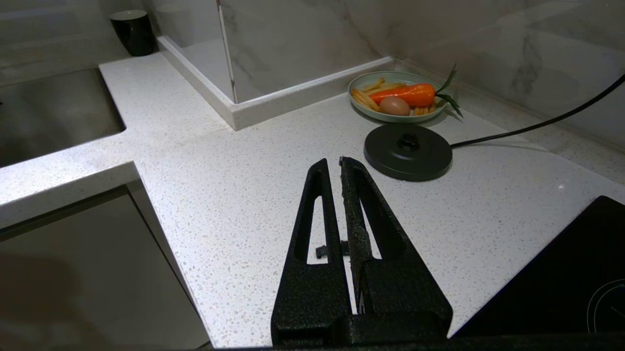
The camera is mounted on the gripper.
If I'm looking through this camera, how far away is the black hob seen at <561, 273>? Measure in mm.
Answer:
It's 352 millimetres away.
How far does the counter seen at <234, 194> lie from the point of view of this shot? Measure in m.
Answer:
It's roughly 0.462 metres from the lens.
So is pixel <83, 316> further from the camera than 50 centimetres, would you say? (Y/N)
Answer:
Y.
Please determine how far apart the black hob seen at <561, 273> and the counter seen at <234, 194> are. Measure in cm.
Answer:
Around 41.7 centimetres, point to point.
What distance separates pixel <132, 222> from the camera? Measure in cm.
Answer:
Depth: 60.9 centimetres.
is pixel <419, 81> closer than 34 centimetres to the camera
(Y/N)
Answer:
N.
